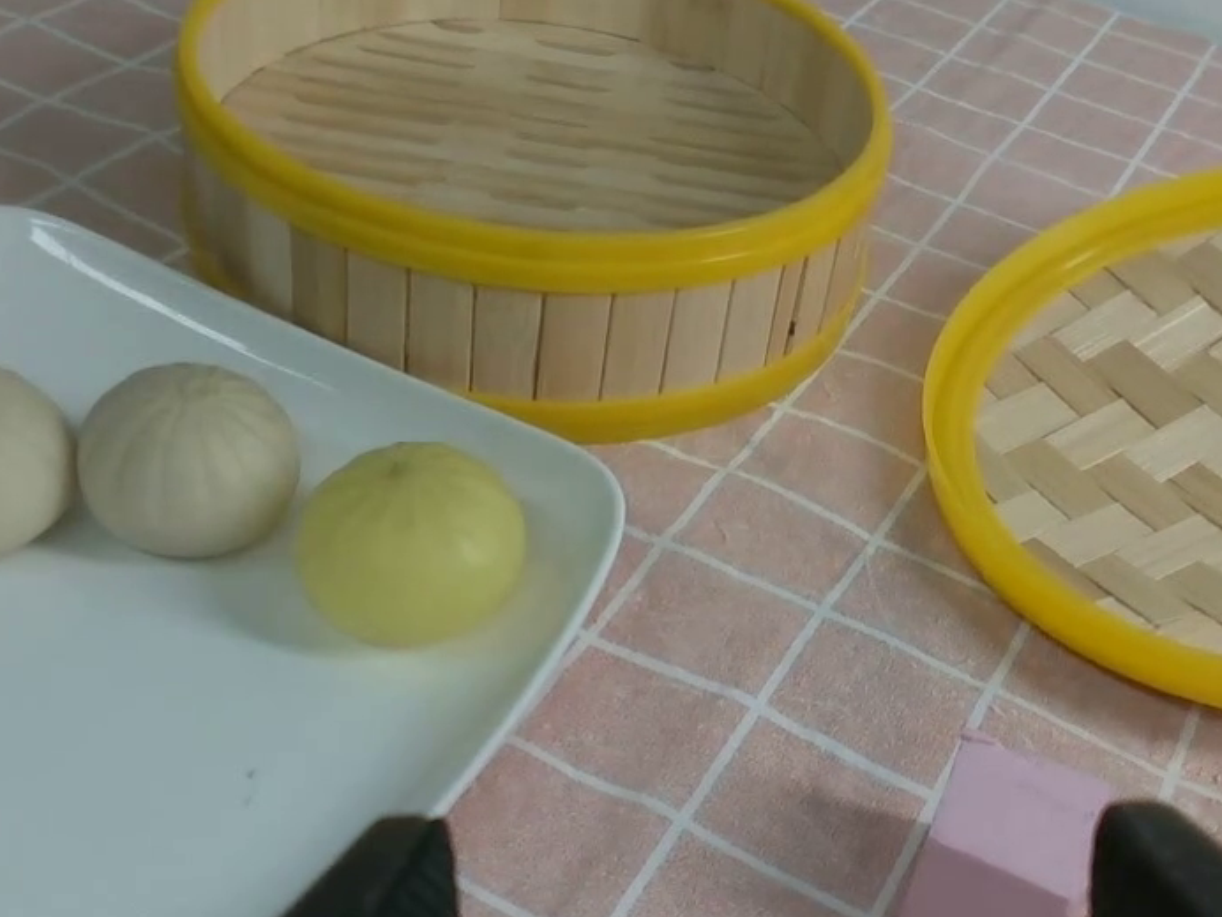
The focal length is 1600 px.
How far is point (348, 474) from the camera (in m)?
0.38
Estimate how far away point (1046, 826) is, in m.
0.34
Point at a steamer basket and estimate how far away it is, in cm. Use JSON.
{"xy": [543, 142], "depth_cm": 55.1}
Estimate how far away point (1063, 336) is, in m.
0.52
